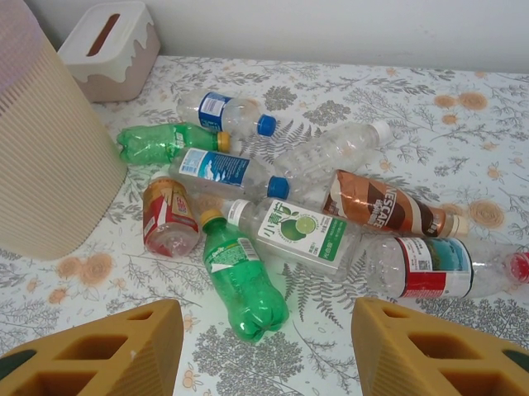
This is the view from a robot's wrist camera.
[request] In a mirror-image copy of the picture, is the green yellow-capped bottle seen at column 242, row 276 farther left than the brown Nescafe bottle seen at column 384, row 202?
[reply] no
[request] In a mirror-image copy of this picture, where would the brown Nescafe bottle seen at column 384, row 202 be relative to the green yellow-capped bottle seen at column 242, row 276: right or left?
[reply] left
